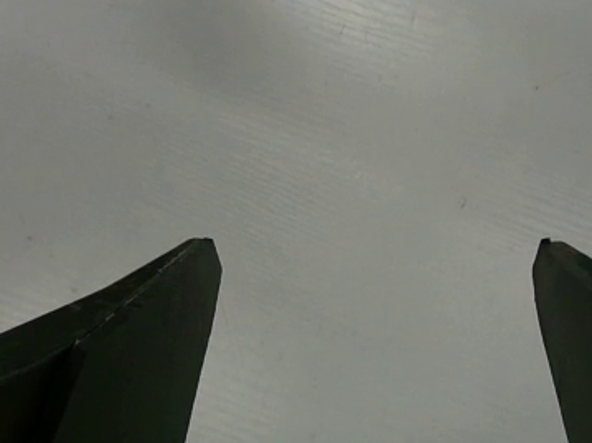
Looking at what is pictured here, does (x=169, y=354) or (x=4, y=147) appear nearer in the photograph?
(x=169, y=354)

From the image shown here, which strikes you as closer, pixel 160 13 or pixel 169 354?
pixel 169 354

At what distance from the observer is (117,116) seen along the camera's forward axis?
33.6cm

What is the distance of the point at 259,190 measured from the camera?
32.6cm

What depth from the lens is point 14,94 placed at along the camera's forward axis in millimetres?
344

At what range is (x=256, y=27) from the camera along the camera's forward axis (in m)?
0.325

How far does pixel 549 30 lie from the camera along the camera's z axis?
30.3 cm

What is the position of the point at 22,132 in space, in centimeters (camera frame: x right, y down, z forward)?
(-13.8, -4.6, 34.4)

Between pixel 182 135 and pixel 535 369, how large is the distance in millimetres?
207

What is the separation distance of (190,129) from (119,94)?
0.041 meters

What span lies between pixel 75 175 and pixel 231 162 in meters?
0.080

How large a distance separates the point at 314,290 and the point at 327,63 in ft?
0.369

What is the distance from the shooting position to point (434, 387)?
0.314 metres

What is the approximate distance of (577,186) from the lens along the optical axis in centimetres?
30.2

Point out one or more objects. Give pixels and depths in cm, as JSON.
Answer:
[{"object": "finely ribbed white table", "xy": [378, 18], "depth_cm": 31.6}]

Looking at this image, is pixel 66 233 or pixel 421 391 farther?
pixel 66 233

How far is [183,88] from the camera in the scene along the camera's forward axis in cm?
33.1

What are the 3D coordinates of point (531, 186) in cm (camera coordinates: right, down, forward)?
(11.5, -1.7, 30.6)
